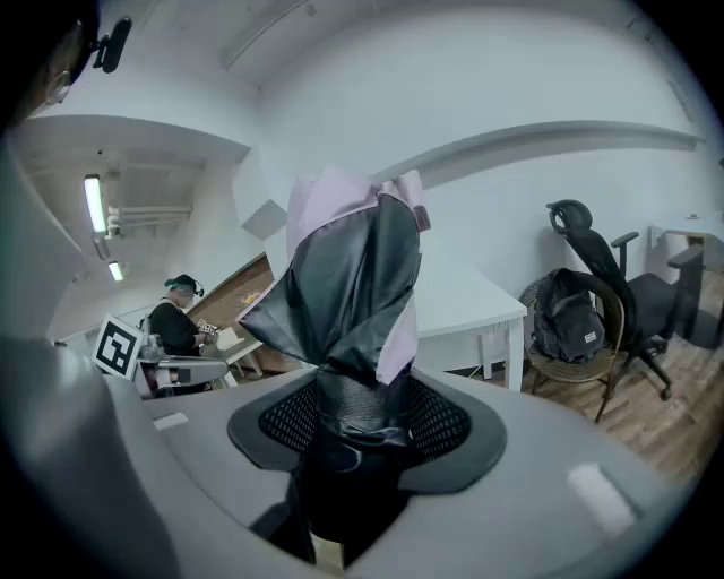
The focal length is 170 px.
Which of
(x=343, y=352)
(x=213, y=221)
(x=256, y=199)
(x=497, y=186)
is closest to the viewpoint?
(x=343, y=352)

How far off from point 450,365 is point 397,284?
1347 millimetres

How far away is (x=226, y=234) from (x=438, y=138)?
2.106 m

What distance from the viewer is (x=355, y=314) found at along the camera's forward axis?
0.094m

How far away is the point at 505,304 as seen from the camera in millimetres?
450

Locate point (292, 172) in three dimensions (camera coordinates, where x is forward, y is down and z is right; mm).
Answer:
(1041, -817, -506)

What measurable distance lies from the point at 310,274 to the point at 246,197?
1.426 meters

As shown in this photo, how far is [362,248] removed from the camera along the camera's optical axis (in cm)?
9.8

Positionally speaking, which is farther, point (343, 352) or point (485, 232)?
point (485, 232)

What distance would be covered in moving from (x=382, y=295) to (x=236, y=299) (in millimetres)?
2604

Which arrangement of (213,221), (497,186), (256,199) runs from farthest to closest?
(213,221), (256,199), (497,186)

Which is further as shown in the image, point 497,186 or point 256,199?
point 256,199

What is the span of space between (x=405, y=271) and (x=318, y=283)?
5.1 cm

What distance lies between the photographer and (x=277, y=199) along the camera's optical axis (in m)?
0.994

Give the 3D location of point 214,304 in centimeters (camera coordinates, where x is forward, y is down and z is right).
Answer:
(238.7, 32.1, -256.0)

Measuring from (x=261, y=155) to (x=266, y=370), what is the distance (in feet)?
8.449

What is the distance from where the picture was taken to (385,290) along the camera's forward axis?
0.094 metres

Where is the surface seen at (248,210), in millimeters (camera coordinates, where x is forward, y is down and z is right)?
(1055, -553, -841)

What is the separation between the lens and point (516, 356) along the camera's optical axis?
438 mm

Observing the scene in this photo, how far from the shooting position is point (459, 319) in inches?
19.03

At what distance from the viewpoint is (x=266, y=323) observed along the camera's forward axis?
0.094m

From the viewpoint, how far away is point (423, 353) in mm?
1179

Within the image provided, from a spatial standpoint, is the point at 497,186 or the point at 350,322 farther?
the point at 497,186
